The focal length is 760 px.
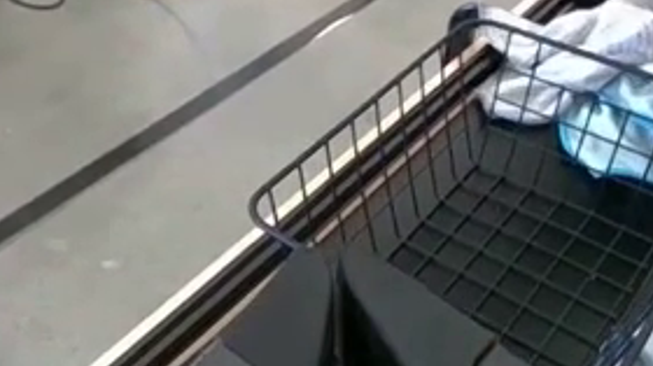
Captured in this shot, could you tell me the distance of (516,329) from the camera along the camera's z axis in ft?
1.748

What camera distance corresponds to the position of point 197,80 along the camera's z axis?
7.382 feet

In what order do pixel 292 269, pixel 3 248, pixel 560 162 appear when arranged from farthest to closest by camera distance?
pixel 3 248, pixel 560 162, pixel 292 269

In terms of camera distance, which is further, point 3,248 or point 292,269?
point 3,248

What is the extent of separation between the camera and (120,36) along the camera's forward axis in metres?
2.442

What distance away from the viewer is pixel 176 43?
7.888 feet

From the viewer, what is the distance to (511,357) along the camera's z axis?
0.074 metres

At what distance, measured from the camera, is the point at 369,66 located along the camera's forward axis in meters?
2.269

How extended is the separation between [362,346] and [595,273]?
51.7cm

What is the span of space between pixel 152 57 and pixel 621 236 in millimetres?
1975

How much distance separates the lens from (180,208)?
1862 millimetres

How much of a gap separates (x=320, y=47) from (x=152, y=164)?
0.684 m

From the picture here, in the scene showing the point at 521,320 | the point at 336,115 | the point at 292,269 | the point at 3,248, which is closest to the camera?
the point at 292,269

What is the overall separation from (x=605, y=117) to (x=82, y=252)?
1374mm

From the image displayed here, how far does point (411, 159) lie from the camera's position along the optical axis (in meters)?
0.662

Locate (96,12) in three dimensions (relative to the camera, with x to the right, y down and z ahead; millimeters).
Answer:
(-806, -596, 2562)

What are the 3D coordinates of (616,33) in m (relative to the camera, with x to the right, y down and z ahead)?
(0.260, -0.135, 0.696)

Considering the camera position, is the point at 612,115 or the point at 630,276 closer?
the point at 630,276

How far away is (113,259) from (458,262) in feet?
4.319

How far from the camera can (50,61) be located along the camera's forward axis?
92.85 inches

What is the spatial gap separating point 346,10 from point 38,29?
3.458 feet

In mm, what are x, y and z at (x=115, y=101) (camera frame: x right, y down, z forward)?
(-628, -243, 2189)
